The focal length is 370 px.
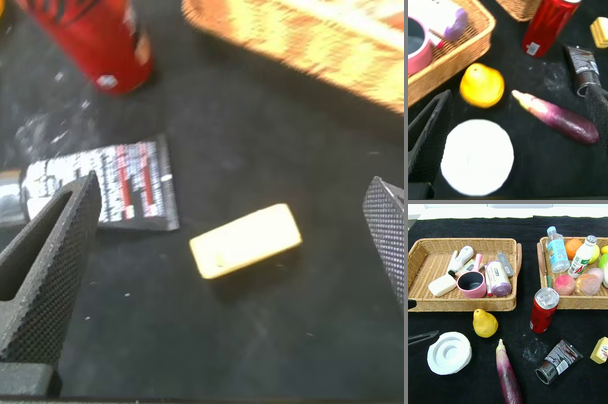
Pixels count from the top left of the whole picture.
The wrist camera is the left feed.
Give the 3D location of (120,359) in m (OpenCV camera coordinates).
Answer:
(-0.057, 0.111, 0.256)

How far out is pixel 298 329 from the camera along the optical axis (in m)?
0.241

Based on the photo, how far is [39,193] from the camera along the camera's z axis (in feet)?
0.816

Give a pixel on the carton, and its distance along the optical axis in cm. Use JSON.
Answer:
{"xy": [245, 238], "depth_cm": 22.6}

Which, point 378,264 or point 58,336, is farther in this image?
point 378,264

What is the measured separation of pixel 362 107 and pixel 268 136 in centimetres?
7.1

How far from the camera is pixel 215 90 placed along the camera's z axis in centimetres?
28.8

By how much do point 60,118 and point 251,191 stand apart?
6.77 inches

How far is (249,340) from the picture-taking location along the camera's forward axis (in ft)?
0.802

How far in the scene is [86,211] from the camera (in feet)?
0.366

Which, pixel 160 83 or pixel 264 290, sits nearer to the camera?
pixel 264 290

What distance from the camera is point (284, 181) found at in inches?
10.38

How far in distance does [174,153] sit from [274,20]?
11.6 centimetres

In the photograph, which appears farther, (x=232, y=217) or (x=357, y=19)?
(x=232, y=217)

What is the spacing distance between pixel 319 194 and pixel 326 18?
4.42 inches

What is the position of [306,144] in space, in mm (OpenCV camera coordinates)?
(76, -42, 267)

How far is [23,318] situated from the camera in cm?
7.3

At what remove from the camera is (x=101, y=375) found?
0.256m
